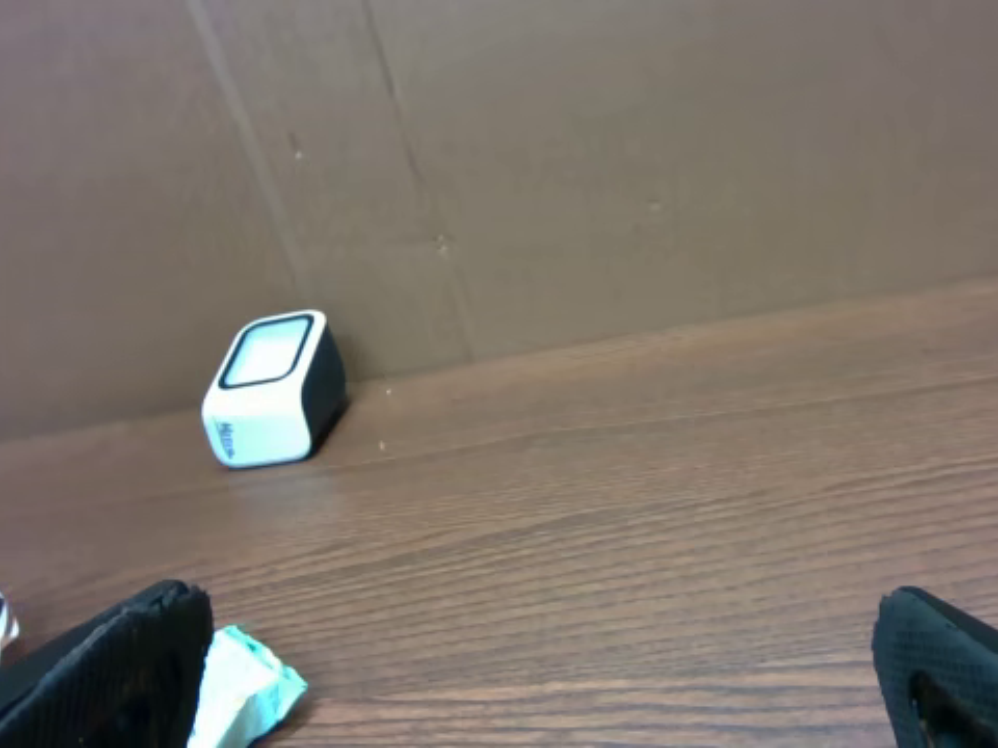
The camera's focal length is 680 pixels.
How far is the small shiny green packet from where the fingertips are? (in meters)
around 0.272 m

